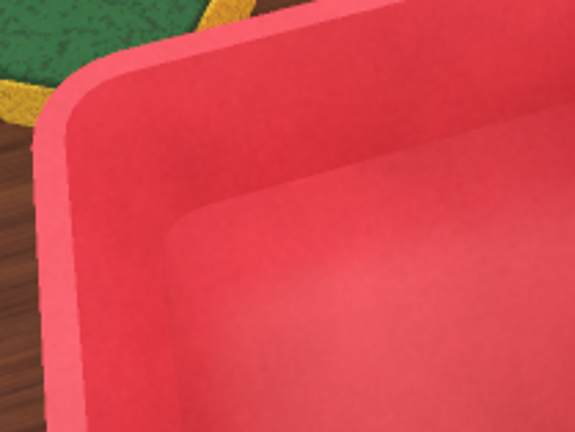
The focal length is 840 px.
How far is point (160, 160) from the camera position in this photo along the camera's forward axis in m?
0.257

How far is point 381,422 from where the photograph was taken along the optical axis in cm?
23.9

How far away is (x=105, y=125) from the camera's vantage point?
0.233 metres

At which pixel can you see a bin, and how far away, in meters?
[471,312], 0.248 meters

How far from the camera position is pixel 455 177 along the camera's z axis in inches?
10.63

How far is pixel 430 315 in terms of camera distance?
0.820 ft

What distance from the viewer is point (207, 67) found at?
22.6 centimetres

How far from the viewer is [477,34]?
0.234 metres
